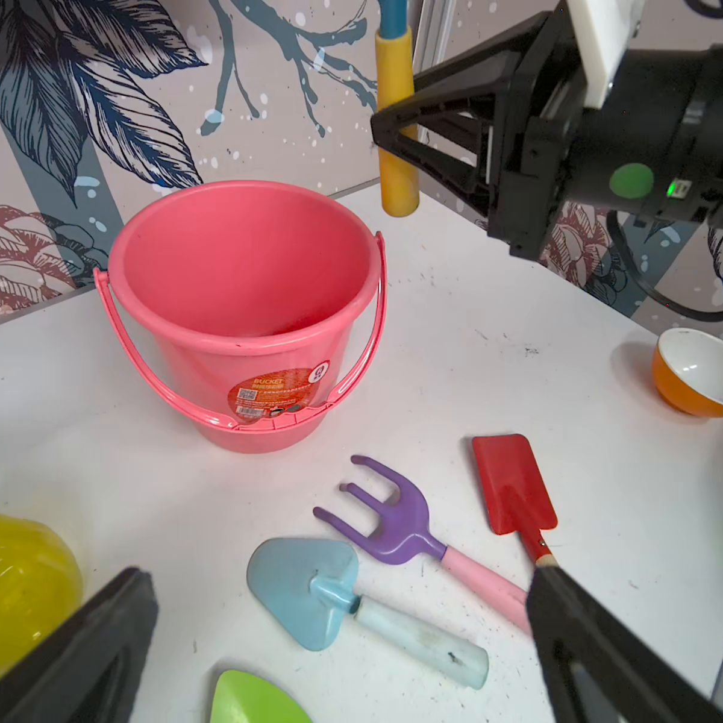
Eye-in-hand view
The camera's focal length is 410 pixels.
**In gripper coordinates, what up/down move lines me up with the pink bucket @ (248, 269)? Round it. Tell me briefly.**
Go 4 cm down.

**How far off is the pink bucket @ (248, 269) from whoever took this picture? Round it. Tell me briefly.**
It's 44 cm away.

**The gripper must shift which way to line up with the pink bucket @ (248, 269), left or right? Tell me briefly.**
From what I can see, left.

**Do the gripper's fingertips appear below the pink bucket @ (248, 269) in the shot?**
Yes.

